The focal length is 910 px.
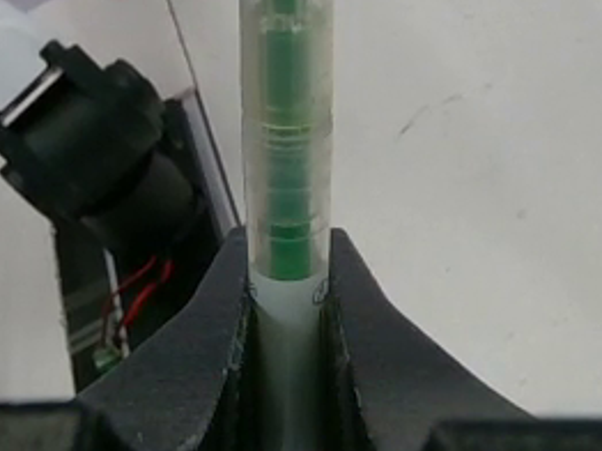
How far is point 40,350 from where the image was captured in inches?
22.44

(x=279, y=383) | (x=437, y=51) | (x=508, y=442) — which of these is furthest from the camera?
(x=437, y=51)

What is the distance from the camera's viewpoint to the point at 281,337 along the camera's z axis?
0.115 metres

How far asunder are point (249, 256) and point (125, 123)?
0.365 m

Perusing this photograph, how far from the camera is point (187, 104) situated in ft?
2.071

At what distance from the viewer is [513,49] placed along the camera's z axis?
1.773 feet

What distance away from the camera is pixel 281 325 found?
115 mm

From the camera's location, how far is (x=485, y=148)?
1.684ft

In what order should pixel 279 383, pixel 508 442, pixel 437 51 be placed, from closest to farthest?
pixel 508 442, pixel 279 383, pixel 437 51

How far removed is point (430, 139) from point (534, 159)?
0.215ft

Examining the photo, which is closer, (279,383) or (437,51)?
(279,383)

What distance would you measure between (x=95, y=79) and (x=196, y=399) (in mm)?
406

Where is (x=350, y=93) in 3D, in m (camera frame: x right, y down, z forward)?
(0.032, -0.086, 0.578)

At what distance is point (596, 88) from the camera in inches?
19.78

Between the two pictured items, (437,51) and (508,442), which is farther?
(437,51)

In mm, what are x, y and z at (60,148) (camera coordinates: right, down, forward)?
(-123, -40, 462)

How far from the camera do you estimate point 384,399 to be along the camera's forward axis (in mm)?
80

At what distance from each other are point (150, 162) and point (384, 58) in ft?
0.558

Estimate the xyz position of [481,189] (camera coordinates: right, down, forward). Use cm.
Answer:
(9.9, -2.0, 50.0)

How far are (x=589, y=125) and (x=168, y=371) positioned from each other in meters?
0.444

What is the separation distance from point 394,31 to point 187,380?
1.740 ft

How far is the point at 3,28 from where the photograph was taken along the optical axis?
1.480 ft
